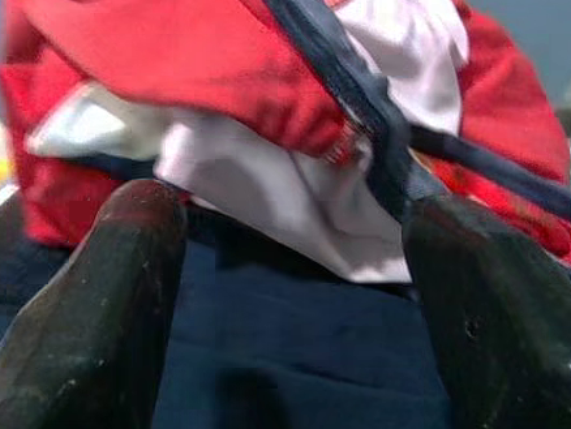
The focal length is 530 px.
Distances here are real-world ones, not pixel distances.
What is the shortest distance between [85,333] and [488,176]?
17.3cm

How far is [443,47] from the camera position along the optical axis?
22.6cm

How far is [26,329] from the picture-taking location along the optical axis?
62mm

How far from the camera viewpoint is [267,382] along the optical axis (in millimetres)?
145

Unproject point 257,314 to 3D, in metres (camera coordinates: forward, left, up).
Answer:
(0.168, 0.009, -0.031)

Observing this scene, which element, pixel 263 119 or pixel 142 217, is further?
pixel 263 119

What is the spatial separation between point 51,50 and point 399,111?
124 mm

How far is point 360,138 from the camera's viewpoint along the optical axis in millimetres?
155

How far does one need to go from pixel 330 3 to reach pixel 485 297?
0.176 meters

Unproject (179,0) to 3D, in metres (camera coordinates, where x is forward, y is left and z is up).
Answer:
(0.158, 0.033, 0.066)

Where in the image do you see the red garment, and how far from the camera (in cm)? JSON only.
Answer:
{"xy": [140, 25], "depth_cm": 15.9}

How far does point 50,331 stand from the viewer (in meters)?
0.060

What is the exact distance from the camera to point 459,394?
0.277ft

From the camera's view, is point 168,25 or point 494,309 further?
point 168,25

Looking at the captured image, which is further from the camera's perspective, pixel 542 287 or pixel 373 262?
pixel 373 262

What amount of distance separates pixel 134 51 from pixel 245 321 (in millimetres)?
90

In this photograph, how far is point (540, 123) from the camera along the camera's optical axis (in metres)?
0.236

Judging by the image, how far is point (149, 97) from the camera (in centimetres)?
15.3
